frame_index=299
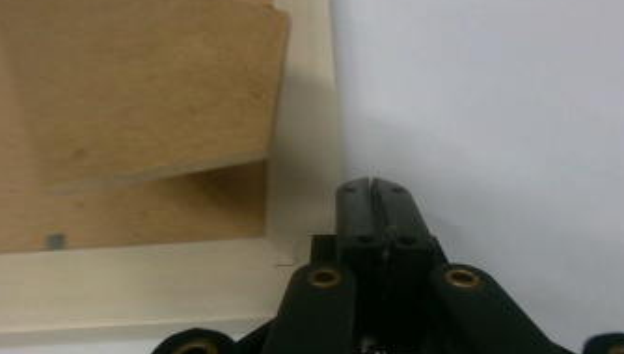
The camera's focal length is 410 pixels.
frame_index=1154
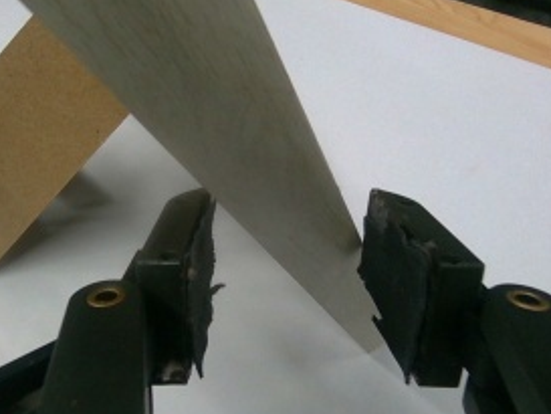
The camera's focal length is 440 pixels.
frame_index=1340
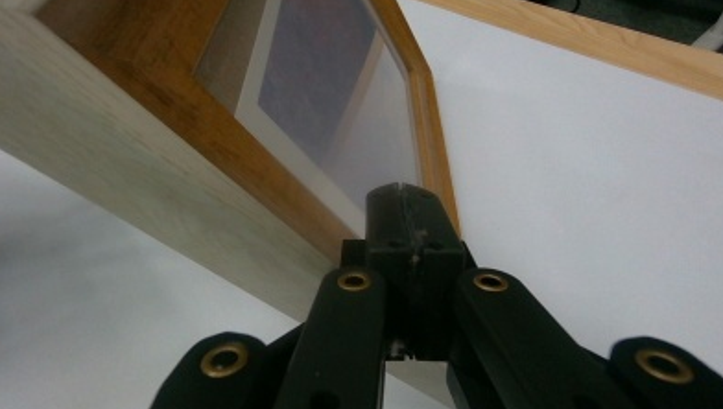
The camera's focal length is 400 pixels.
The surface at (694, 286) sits 20.6 centimeters from the camera.
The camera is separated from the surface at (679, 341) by 19.0 centimeters.
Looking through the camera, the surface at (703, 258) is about 21.4 centimeters away.
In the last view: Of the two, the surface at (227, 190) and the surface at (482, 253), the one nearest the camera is the surface at (227, 190).
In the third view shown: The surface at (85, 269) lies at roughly 25.3 centimeters from the camera.
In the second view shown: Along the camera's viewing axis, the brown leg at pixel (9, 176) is 17.7 centimeters out.
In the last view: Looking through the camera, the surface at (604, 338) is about 19.5 centimeters away.
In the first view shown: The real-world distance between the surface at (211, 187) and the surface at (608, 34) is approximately 18.2 centimeters.
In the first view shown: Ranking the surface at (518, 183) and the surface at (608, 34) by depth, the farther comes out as the surface at (608, 34).
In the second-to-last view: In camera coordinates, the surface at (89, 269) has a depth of 22.5 centimeters.
